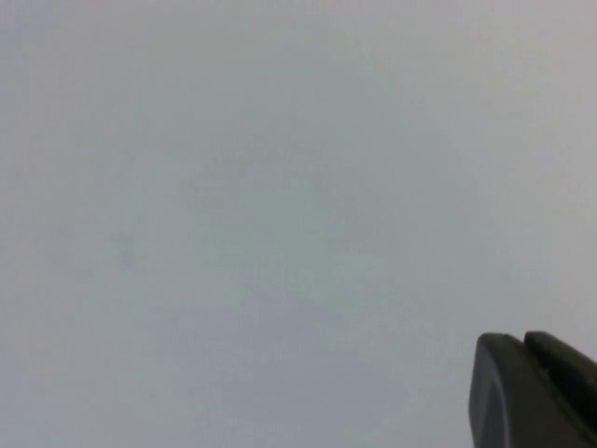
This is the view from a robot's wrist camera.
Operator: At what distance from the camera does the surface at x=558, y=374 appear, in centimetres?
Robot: 9.5
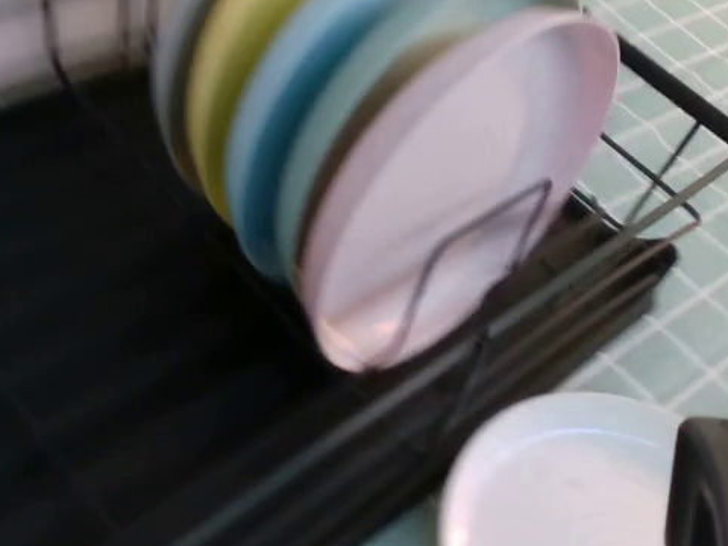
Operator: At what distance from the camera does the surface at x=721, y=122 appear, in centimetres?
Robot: 48.6
